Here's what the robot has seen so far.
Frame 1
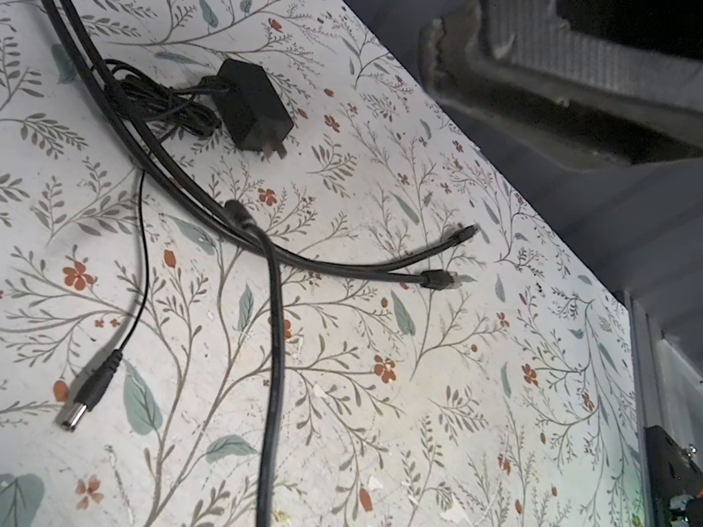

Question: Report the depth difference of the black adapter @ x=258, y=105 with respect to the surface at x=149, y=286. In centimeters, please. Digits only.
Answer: 9.6

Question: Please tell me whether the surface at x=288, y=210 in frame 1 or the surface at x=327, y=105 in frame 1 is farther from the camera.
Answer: surface at x=327, y=105 in frame 1

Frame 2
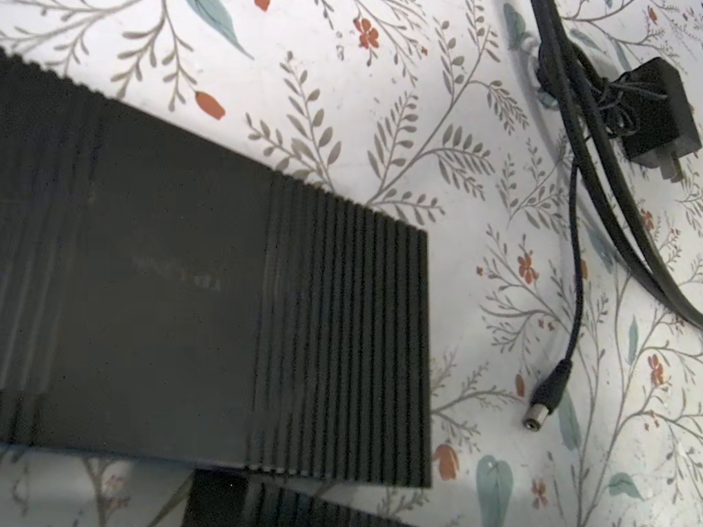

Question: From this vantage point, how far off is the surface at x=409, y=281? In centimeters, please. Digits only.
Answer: 13.0

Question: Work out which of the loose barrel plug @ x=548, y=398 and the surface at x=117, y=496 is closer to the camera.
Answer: surface at x=117, y=496

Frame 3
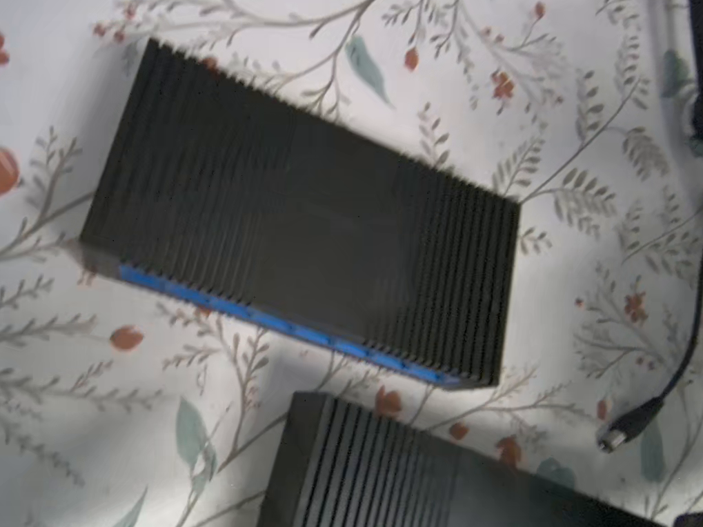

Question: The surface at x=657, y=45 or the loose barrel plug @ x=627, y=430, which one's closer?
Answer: loose barrel plug @ x=627, y=430

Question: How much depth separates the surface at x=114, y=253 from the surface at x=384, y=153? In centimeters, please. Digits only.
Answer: 4.9

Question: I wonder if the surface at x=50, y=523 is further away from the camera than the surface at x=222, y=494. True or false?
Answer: False.

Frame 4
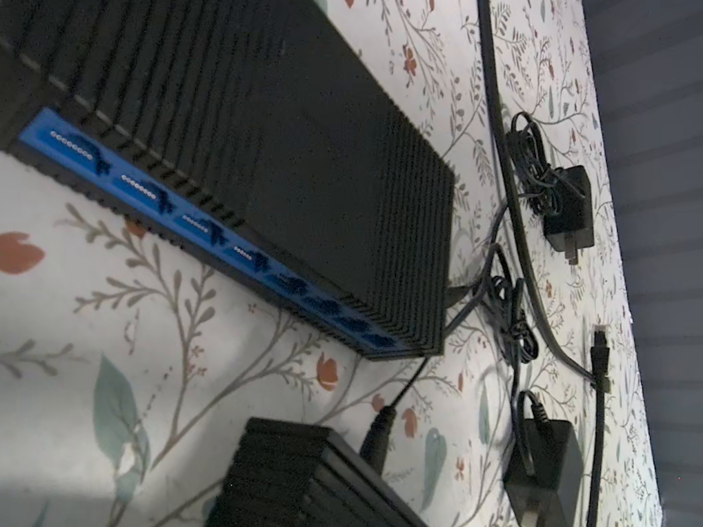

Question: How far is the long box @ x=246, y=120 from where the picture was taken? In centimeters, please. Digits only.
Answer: 9.9

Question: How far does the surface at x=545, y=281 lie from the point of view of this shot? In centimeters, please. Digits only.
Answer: 37.4

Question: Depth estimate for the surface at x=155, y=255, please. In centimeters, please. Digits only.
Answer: 10.4

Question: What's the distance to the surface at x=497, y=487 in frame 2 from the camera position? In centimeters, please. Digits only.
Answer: 16.9

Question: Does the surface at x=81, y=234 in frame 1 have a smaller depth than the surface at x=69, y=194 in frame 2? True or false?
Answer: False.

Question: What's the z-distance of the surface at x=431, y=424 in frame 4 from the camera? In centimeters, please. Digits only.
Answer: 20.3

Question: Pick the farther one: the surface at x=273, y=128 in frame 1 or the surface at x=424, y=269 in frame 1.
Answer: surface at x=424, y=269 in frame 1

